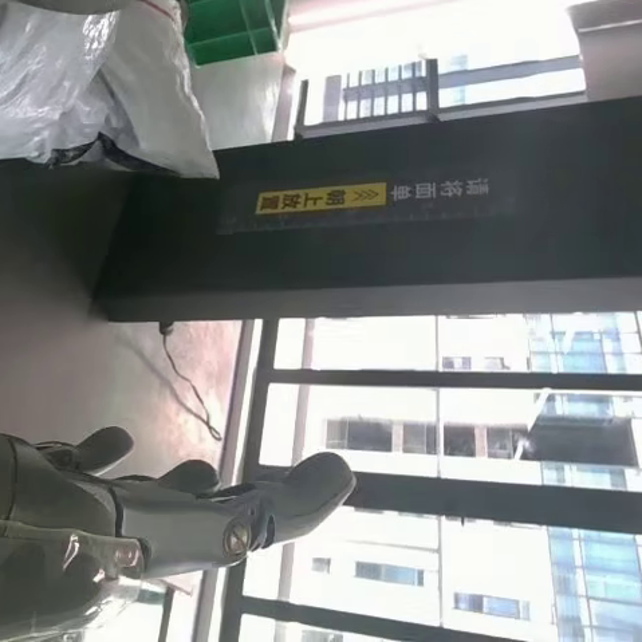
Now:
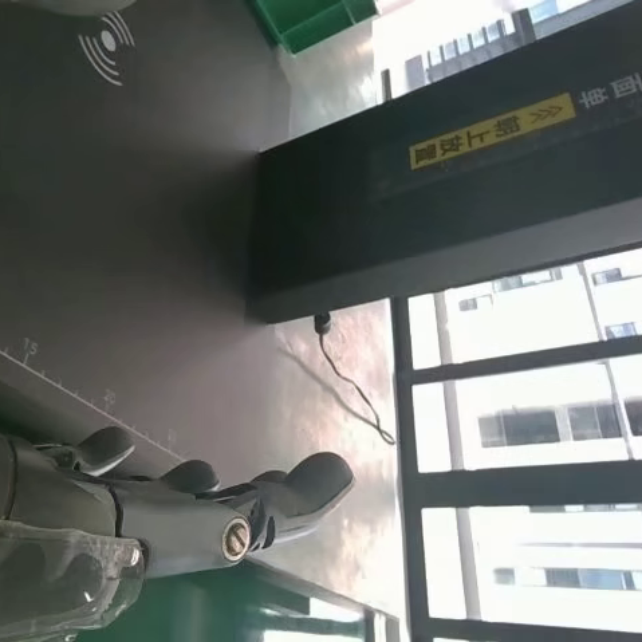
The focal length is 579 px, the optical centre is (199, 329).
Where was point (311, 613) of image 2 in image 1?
hidden
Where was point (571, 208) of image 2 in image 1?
[364, 280]
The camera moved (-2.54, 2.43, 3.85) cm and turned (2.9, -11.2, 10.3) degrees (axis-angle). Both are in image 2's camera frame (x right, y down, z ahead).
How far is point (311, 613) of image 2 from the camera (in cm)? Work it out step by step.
Match in image 1: hidden, so can't triangulate
Estimated depth ≈ 53.2 cm
